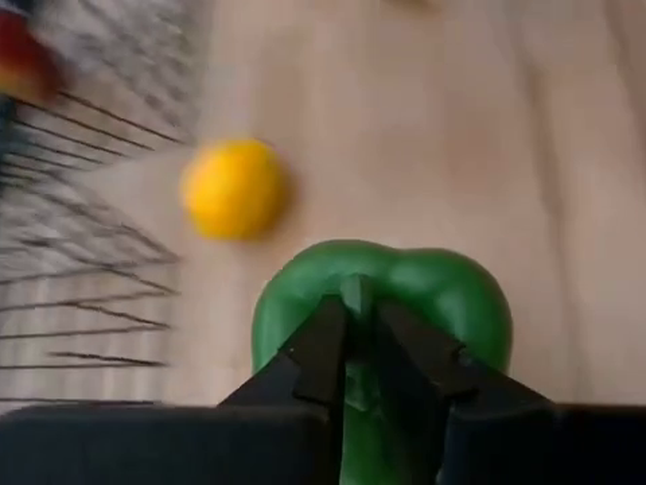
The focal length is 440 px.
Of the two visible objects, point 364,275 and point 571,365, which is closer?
point 364,275

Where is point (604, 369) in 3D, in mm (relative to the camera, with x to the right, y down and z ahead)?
(130, 59, 200)

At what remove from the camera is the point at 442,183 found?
260 millimetres

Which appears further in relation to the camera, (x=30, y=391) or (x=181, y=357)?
(x=30, y=391)

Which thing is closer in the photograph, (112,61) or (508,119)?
(508,119)

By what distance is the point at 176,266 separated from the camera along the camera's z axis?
32.3 centimetres

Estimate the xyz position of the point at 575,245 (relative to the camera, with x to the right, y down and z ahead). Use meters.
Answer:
(0.128, 0.002, 0.221)

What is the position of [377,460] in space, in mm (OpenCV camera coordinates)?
(13, 53, 105)

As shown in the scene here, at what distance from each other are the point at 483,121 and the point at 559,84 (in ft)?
0.147

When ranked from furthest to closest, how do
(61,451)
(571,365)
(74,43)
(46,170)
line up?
(74,43) > (46,170) > (571,365) > (61,451)

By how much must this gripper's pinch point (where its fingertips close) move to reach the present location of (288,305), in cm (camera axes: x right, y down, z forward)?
(-1.9, -0.3, 1.1)

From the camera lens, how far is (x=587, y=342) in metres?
0.206

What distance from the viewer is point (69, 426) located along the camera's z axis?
3.5 cm

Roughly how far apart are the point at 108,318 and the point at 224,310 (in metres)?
0.108

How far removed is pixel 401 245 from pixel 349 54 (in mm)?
154

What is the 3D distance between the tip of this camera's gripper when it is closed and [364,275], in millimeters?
13

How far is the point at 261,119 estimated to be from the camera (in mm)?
334

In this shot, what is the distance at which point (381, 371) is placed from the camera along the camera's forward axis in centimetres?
9.6

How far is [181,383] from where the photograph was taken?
29.0cm

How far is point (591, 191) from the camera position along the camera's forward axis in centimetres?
22.6

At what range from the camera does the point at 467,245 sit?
0.243 m

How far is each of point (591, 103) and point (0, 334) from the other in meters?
0.484

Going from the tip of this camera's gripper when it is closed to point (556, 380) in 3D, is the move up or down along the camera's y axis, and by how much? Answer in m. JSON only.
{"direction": "down", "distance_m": 0.046}

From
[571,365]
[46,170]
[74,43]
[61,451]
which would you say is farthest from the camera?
[74,43]

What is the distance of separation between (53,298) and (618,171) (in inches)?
16.42

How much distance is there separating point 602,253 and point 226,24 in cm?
34.4

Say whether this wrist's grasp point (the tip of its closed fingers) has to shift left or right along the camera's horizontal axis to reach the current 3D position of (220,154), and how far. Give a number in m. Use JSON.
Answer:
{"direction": "left", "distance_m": 0.074}
